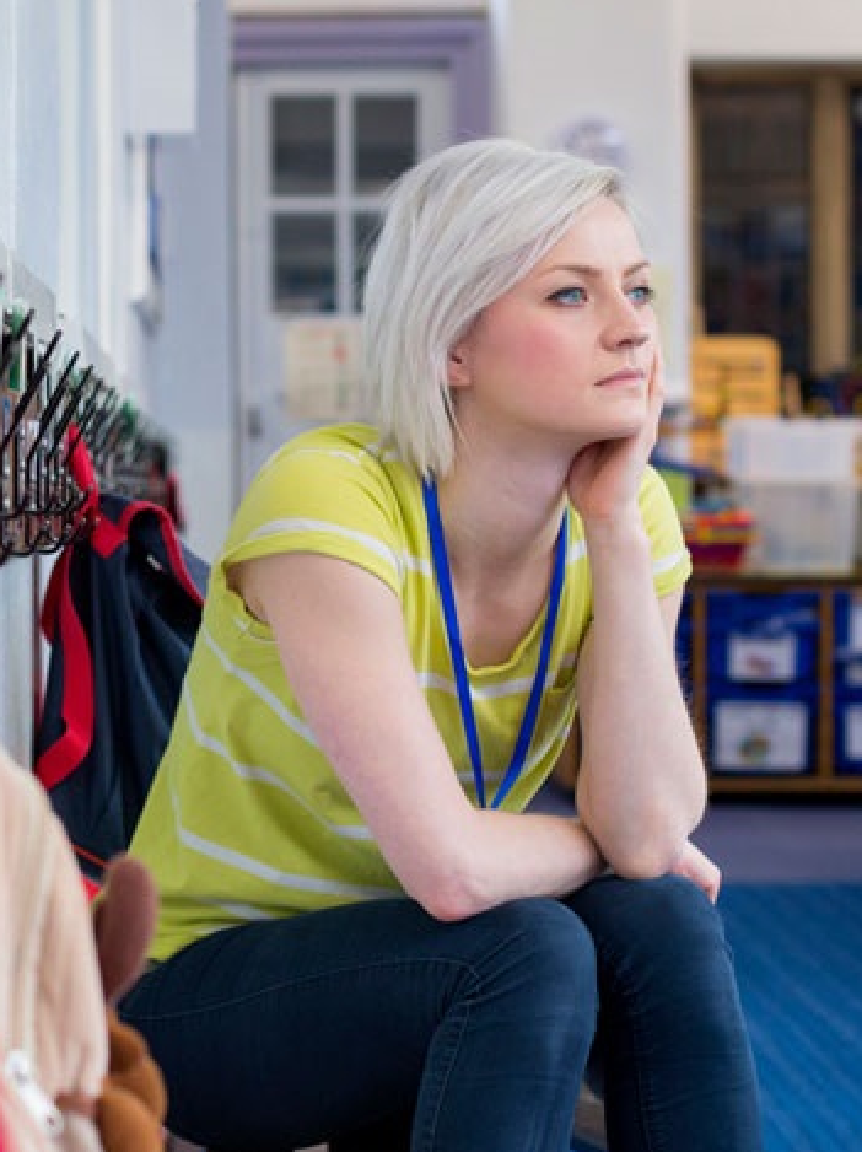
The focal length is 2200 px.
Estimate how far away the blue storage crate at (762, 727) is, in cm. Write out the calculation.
Edges: (708, 732), (815, 732)
Physical span ≈ 32.3 cm
Span in pixels = 815 - 708 = 107 px
Distance = focal length × physical span / span in pixels = 2200 × 32.3 / 107 = 664.1 cm
